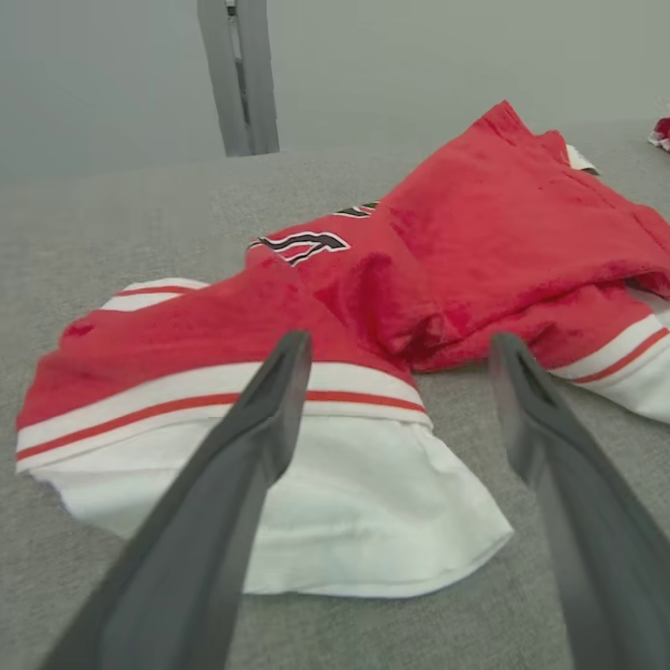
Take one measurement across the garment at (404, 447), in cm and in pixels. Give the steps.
Real size ≈ 16.1 cm
Endpoints: (308, 224), (460, 577)
Size in the image = √((460 - 308)² + (577 - 224)²) = 384 px
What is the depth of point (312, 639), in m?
0.134
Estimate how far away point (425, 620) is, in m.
0.140
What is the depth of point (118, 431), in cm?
15.3
